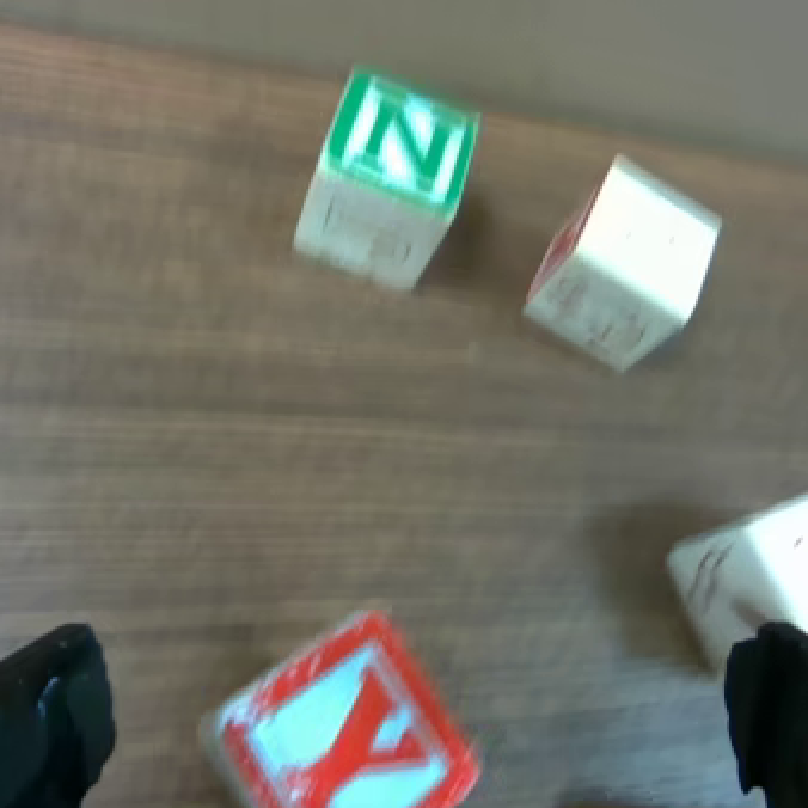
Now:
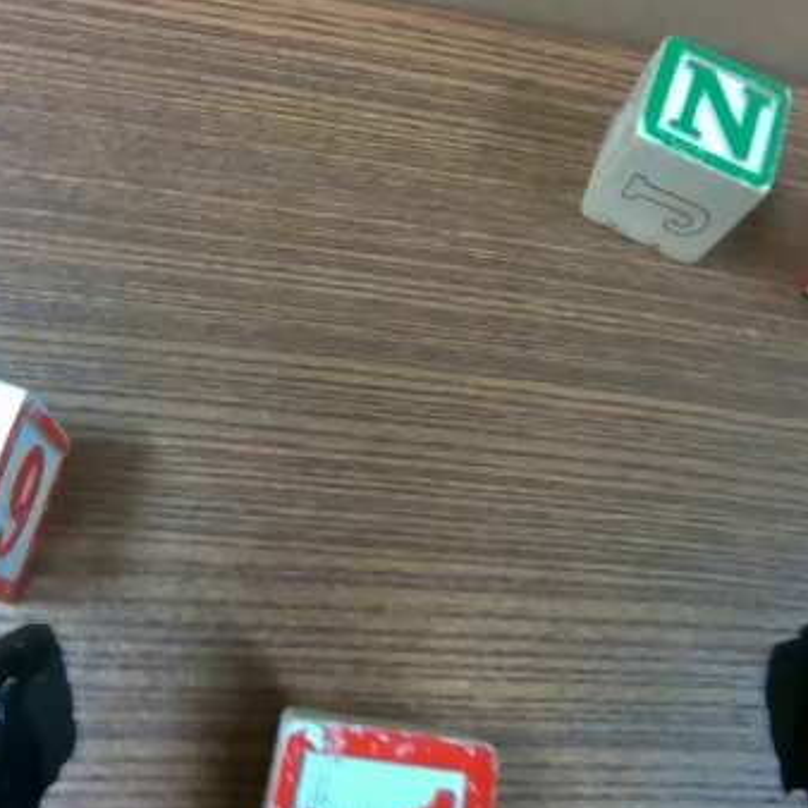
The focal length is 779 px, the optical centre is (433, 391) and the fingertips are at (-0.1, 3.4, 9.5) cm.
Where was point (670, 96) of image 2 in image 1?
[355, 131]
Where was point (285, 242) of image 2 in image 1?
out of view
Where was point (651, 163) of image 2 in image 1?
[342, 198]
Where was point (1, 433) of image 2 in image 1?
out of view
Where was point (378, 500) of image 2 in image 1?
[68, 560]
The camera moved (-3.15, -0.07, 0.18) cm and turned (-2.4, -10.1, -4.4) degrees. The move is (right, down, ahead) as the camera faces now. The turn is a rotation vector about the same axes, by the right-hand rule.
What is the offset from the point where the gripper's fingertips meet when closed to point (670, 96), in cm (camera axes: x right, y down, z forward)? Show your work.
In image 1: (355, 131)
Lens distortion: small
With the camera's turn undone = (355, 131) rotated by (2.4, 10.1, 4.4) degrees = (514, 94)
Parallax in x = 514 - 670 = -156 px
Pixels from centre = 514 - 433 = 81 px
Depth = (focal length * move right - pixels from centre * move ahead) / parallax = (779 * (-3.15) - 81 * 0.18) / (-156) = (-2453.85 - 14.58) / (-156) = -2468.43 / (-156) = 15.8 cm
Right of the camera = (x - centre x) * depth / focal length = (670 - 433) * 15.8 / 779 = 4.8 cm
Down from the camera = (y - centre y) * depth / focal length = (96 - 391) * 15.8 / 779 = -6.0 cm
Offset = (right, down, depth) - fingertips = (4.8, -6.0, 15.8) - (-0.1, 3.4, 9.5) = (4.9, -9.4, 6.3) cm
Would the fingertips close on that exact spot? no
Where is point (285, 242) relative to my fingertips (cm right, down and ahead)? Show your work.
In image 1: out of view, so can't triangulate
Estimated depth: about 16.4 cm
Right of the camera = (x - centre x) * depth / focal length = (285 - 433) * 16.4 / 779 = -3.1 cm
Down from the camera = (y - centre y) * depth / focal length = (242 - 391) * 16.4 / 779 = -3.1 cm
Offset = (right, down, depth) - fingertips = (-3.1, -3.1, 16.4) - (-0.1, 3.4, 9.5) = (-3.0, -6.5, 6.9) cm
Would the fingertips close on that exact spot? no
